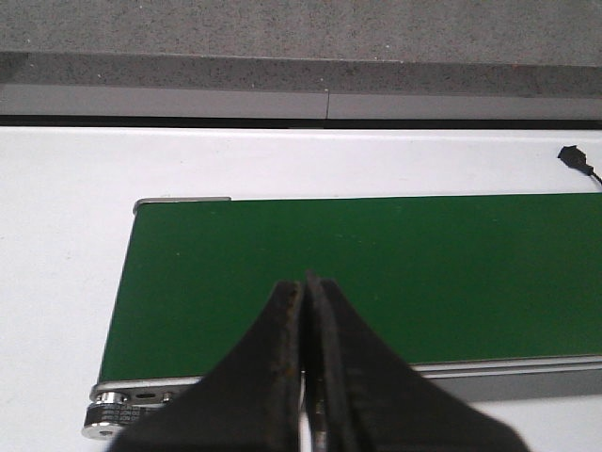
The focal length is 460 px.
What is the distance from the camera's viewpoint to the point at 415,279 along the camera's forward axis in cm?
34.6

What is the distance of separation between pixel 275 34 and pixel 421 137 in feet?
0.713

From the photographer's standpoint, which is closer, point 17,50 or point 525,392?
point 525,392

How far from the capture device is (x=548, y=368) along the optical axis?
31.3cm

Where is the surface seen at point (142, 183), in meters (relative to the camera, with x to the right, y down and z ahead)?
(-0.171, -0.024, 0.498)

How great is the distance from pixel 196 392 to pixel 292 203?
1.082ft

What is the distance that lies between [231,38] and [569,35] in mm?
412

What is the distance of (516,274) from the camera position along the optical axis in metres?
0.353

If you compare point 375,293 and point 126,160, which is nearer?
point 375,293

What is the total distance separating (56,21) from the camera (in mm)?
530

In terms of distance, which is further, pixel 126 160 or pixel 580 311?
pixel 126 160

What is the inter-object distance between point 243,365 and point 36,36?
555 millimetres

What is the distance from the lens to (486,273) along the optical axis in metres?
0.352

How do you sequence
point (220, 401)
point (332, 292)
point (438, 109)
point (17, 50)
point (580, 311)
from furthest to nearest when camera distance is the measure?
point (438, 109) → point (17, 50) → point (580, 311) → point (332, 292) → point (220, 401)

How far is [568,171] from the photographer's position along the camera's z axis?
1.784 ft

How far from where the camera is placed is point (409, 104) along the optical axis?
566 mm

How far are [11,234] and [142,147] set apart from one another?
16.3 cm

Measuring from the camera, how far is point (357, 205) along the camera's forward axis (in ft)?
1.297

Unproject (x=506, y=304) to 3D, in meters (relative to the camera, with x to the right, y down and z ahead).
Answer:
(0.147, 0.071, 0.334)

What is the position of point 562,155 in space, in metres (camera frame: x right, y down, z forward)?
(0.310, -0.059, 0.554)

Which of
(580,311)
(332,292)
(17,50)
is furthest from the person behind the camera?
(17,50)

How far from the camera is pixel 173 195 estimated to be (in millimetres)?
489

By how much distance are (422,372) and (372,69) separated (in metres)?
0.337
